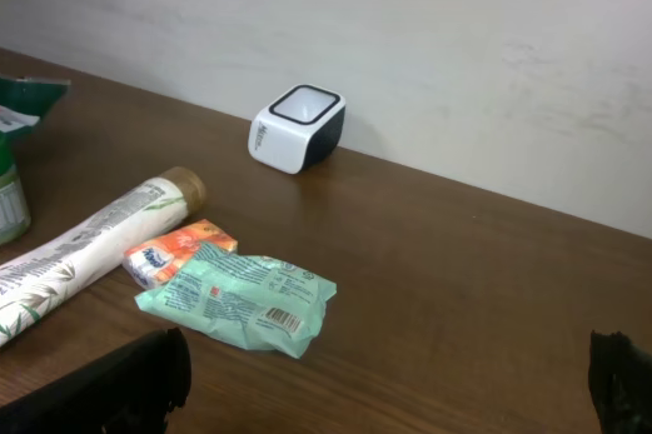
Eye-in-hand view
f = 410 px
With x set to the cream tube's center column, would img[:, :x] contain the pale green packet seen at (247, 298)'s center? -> no
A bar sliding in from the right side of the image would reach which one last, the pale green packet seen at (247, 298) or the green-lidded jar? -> the green-lidded jar
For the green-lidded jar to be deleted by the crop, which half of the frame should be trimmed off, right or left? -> left
